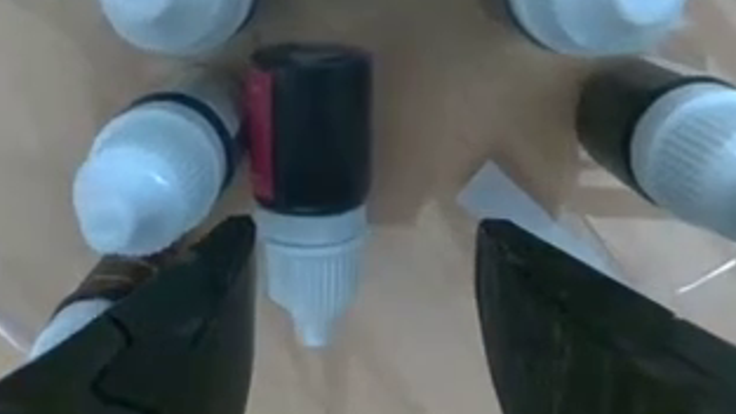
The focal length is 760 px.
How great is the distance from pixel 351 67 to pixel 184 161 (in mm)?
31

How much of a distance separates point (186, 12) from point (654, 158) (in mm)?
61

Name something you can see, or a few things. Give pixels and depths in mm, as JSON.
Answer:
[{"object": "toppled red bottle", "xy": [309, 175], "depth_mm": 115}]

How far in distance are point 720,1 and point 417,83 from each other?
0.050 metres

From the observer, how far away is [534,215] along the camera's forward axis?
137mm

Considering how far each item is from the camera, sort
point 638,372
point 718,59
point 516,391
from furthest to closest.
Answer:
point 718,59 > point 516,391 > point 638,372

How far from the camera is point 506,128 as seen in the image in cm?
13.2

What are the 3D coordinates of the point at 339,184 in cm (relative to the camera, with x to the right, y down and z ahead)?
(-0.5, -0.4, 11.7)

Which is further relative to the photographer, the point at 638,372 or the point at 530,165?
the point at 530,165

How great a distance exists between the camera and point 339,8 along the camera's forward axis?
124 mm

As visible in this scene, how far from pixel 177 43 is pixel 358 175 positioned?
0.041 meters

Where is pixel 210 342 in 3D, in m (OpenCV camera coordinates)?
(-0.014, 0.012, 0.069)

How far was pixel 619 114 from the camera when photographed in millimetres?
111

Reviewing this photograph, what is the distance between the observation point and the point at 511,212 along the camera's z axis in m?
0.137

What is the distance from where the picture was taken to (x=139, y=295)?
0.076 meters

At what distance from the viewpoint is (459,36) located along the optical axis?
126mm

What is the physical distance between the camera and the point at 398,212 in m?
0.137

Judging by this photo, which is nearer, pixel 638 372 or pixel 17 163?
pixel 638 372
